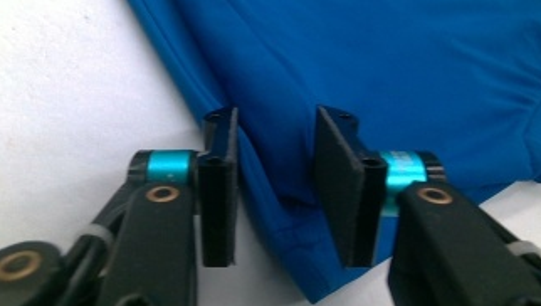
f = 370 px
- Which is the more distant of pixel column 293, row 229 and pixel column 471, row 253?
1) pixel column 471, row 253 2) pixel column 293, row 229
- 2
- camera distance: pixel column 170, row 63 less than pixel column 442, row 108?
1) No 2) Yes
- 2
- dist pixel column 54, row 69 to pixel column 442, row 108?
1) 74 mm 2) 150 mm 3) 105 mm
- 2
- Depth of pixel column 266, row 93 from the viewer?
1) 69 mm 2) 109 mm
- 2
- What distance is pixel column 528, row 32 from the camera at?
1) 343 mm 2) 206 mm 3) 124 mm 4) 74 mm
- 2
- Tell me the distance between pixel column 266, row 93 and pixel column 293, row 229.
1) 17 mm 2) 40 mm 3) 62 mm 4) 26 mm
- 2
- is the camera less than 48 mm away from pixel column 54, row 69
1) Yes 2) No
- 2
- Can you measure pixel column 471, row 253 to pixel column 528, row 32?
1) 113 mm 2) 354 mm 3) 200 mm
- 3
